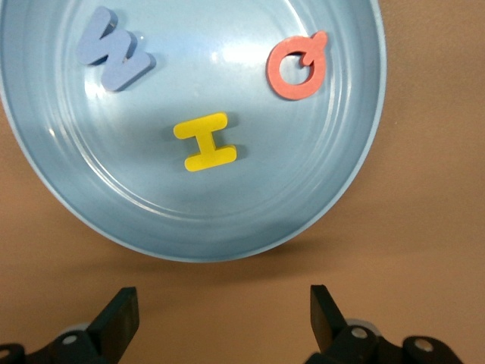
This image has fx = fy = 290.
the blue plate at pixel x=104, y=151 left or right of hand ... left
